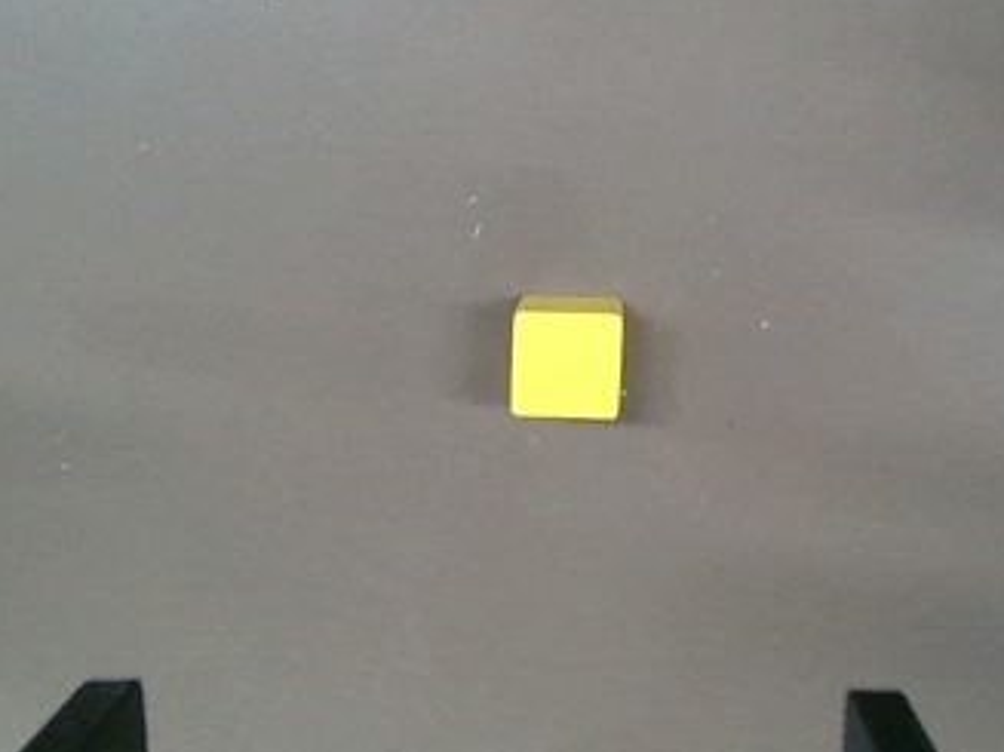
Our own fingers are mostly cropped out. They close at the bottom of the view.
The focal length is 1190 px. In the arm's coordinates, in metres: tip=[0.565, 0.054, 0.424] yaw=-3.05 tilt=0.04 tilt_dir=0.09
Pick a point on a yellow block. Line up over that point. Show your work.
Yellow block: at (566, 360)
Where the gripper would land: (584, 323)
Offset right in the picture ≈ -0.009 m
Offset up in the picture ≈ -0.016 m
Picture right, in the arm's axes = (cos(yaw), sin(yaw)) = (cos(-3.05), sin(-3.05)) = (-0.996, -0.091)
Picture up, in the arm's axes = (-sin(yaw), cos(yaw)) = (0.091, -0.996)
Move = offset right × picture right + offset up × picture up = -0.009 × (-0.996, -0.091) + (-0.016) × (0.091, -0.996) = (0.008, 0.017) m
Target = tip + move = (0.565, 0.054) + (0.008, 0.017) = (0.573, 0.071) m
Length of the move = √(0.008² + 0.017²) = 0.019 m
Already lined up (within 0.02 m)? 0.019 < 0.02, so yes
